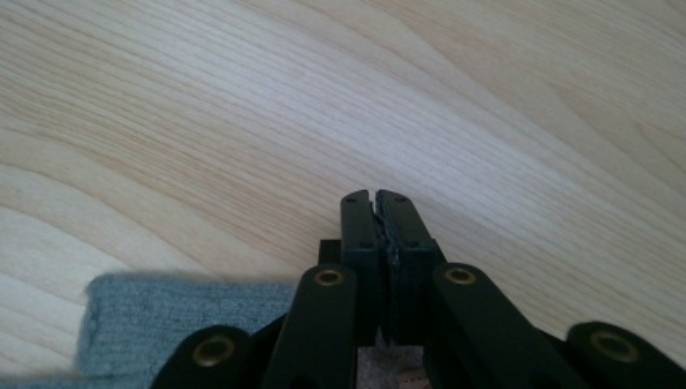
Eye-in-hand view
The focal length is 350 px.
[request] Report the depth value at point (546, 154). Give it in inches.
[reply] Point (546, 154) sits about 4.9 in away.
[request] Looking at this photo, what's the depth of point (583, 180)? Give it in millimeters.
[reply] 123 mm from the camera.
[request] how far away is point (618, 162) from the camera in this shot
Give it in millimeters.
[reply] Point (618, 162) sits about 125 mm away.
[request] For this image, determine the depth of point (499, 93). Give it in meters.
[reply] Maybe 0.129 m.
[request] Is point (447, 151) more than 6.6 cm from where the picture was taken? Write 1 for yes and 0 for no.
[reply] 1
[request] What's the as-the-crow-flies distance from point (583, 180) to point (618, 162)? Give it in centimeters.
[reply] Somewhere around 1.5 cm.
